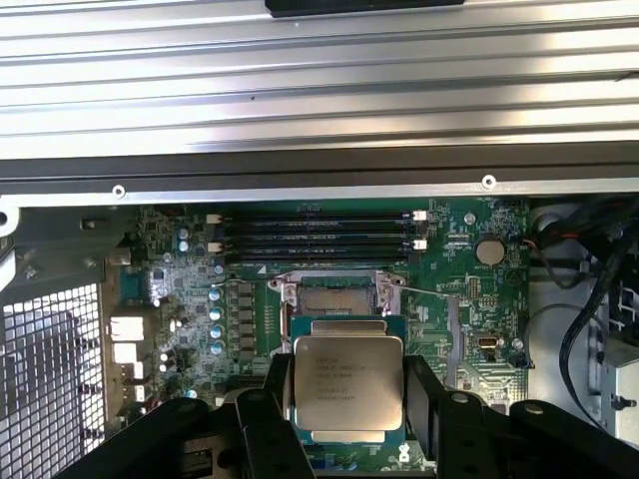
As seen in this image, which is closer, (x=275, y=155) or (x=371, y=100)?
(x=275, y=155)

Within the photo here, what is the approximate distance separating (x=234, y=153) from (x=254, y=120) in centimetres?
19.2

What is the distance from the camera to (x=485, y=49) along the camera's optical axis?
310 mm

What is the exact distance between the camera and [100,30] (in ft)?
1.070

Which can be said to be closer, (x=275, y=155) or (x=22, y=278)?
(x=275, y=155)

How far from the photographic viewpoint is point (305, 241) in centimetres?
29.8

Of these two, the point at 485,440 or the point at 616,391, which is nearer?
the point at 485,440

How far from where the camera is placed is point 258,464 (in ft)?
0.238

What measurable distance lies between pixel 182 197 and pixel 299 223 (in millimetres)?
153

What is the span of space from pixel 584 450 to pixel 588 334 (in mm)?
277

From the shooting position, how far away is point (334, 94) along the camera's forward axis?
31.8 centimetres

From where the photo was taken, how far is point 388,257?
0.292 metres

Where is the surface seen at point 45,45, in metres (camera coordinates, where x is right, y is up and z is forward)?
(-0.232, 0.169, 0.330)

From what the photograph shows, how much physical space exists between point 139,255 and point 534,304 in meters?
0.312

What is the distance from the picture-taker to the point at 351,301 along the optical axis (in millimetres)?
295

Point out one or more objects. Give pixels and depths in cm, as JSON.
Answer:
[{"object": "socket", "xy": [336, 296], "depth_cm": 29.5}, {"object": "cpu", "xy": [345, 384], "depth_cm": 13.8}]

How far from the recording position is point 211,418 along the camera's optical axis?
10.0 cm

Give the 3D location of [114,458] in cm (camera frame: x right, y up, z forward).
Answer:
(-4.1, -4.3, 7.8)
